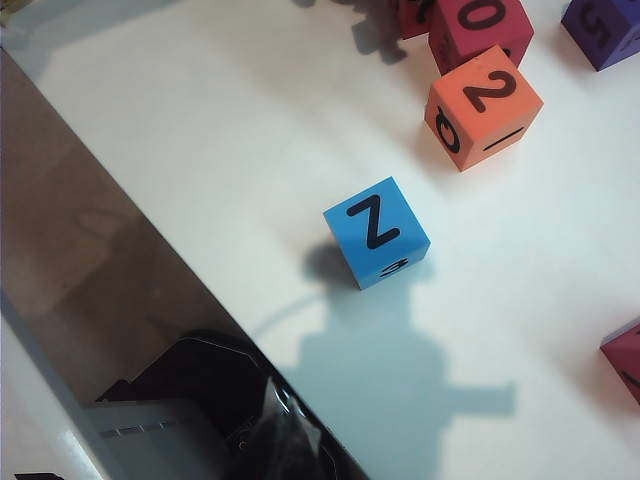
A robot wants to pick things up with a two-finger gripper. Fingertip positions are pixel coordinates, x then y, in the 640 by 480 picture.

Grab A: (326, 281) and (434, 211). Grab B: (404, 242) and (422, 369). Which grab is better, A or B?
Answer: A

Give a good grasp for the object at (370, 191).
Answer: [[328, 263], [423, 213]]

